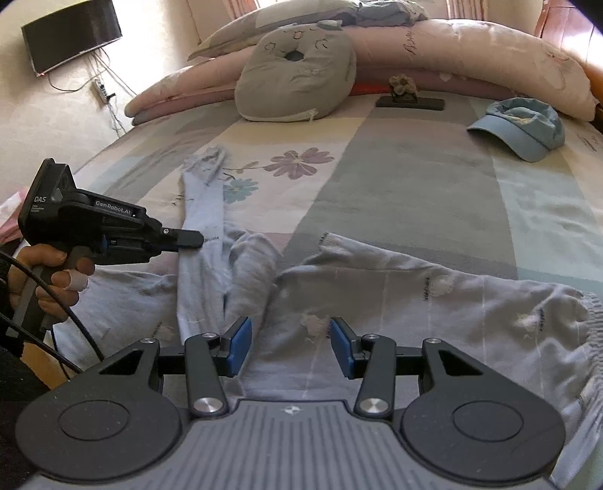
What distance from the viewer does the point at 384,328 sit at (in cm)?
20.4

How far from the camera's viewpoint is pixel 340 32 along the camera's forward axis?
0.517 m

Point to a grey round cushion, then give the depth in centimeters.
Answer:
[298,72], 54.2 centimeters

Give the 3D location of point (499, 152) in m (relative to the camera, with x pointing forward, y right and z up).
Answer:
(0.342, 0.338, 0.177)

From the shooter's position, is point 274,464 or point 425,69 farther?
point 425,69

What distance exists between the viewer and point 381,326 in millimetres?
206

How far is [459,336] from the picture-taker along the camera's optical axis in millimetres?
183

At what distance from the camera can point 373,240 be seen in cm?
27.7

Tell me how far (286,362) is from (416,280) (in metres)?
0.125

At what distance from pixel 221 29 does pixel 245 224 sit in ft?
3.197

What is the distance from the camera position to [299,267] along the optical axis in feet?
0.786

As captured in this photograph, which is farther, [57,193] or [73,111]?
[73,111]

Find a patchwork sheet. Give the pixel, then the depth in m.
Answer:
(396,177), 0.342 m

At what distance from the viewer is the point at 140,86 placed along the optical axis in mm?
1586

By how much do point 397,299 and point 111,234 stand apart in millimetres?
262

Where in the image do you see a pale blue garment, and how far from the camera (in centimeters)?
(396, 298), 21.8 centimeters

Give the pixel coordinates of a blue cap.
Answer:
(524,128)

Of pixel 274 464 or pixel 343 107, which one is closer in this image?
pixel 274 464

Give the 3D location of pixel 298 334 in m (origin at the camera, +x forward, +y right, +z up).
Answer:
(0.220, 0.005, -0.059)

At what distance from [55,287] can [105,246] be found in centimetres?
7.0

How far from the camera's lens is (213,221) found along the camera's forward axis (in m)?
0.364
